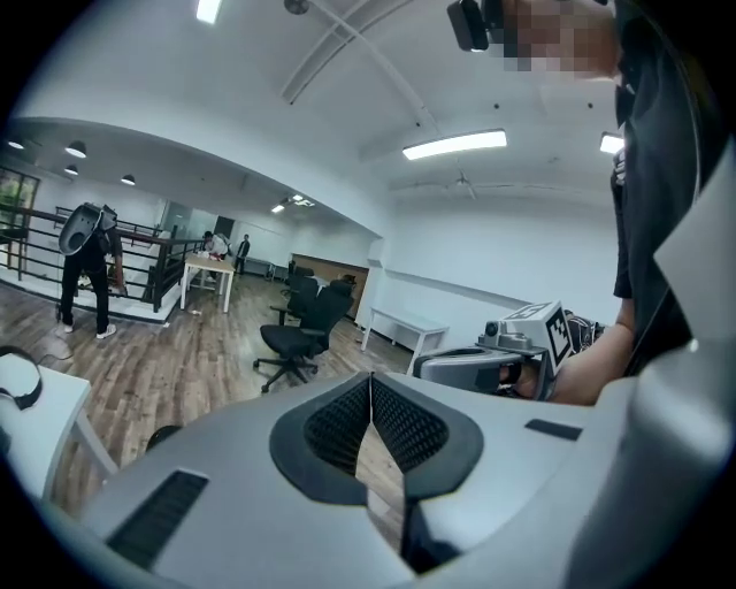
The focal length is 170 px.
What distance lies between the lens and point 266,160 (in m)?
1.81

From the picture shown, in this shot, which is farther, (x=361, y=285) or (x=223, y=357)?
(x=361, y=285)

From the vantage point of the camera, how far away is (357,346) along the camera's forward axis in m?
2.90

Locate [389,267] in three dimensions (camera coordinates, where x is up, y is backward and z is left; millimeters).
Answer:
(504, -3716, -485)

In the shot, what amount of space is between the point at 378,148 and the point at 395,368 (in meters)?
3.59

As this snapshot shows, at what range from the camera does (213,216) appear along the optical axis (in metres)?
4.61

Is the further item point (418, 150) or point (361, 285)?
point (361, 285)

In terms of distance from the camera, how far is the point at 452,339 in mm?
2694

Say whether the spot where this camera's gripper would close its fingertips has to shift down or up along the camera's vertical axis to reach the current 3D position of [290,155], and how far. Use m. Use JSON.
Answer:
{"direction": "up", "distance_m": 1.998}

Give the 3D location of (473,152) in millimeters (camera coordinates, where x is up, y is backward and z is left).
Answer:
(1954, -1827, -1500)

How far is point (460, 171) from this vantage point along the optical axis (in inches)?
79.29

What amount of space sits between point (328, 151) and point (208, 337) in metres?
3.21

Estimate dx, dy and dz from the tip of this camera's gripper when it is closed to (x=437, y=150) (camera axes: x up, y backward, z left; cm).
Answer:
(166.6, -147.2, -80.1)

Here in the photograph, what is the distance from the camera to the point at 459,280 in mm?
2683

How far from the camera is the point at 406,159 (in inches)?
97.51

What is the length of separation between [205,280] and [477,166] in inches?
235.80

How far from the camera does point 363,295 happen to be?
4.10 meters

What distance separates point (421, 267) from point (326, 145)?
2717 mm

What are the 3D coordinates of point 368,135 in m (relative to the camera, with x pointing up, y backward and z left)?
(2.469, -2.202, -0.027)

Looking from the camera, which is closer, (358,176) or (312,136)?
(312,136)

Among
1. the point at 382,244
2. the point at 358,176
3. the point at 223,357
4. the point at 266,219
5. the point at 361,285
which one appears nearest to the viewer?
the point at 223,357

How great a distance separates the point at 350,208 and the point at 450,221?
1.83 metres

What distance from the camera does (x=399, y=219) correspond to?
3.66 m

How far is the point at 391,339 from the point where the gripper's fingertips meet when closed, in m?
3.67

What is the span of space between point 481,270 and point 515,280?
54.5 cm

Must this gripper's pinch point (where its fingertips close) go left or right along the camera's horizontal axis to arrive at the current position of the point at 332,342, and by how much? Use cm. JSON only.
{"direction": "left", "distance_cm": 57.7}

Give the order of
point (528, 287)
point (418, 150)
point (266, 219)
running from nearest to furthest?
point (418, 150) → point (528, 287) → point (266, 219)
